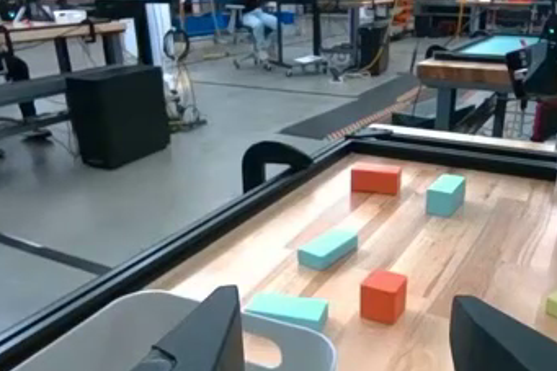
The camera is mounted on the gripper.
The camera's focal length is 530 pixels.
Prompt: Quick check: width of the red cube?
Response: I'd put it at 36mm.

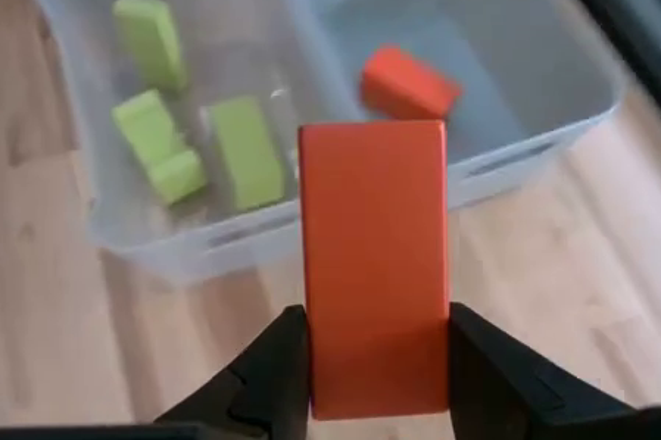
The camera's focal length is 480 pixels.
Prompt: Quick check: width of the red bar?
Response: I'd put it at 28mm.

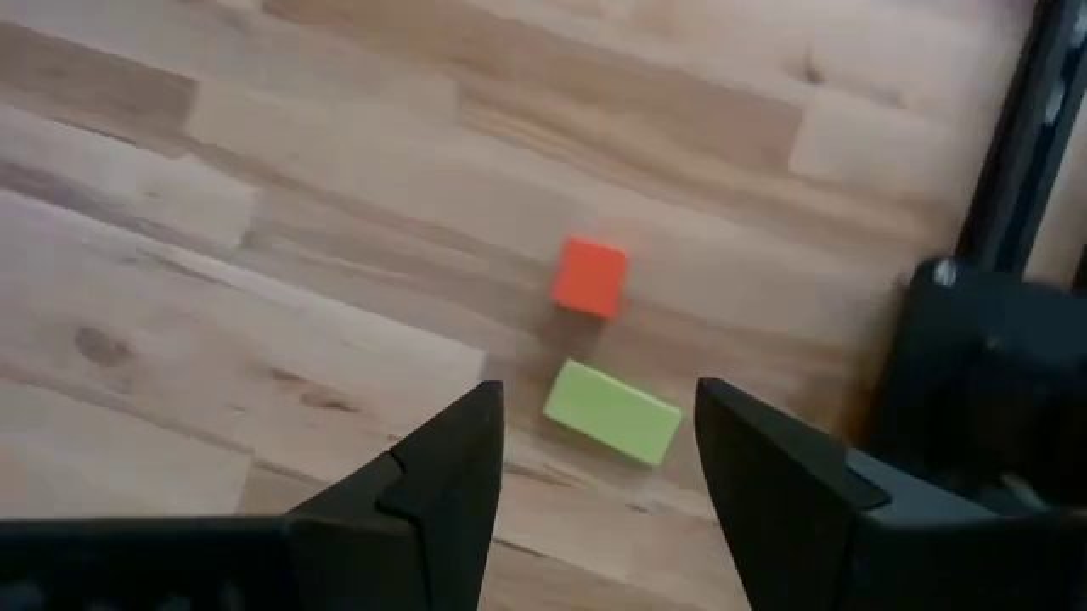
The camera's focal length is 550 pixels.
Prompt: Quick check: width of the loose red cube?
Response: I'd put it at 30mm.

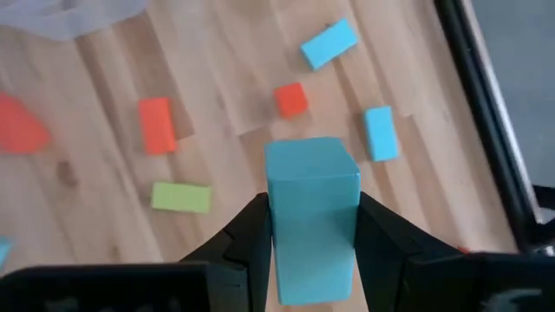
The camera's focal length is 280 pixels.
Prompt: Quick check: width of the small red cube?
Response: I'd put it at 33mm.

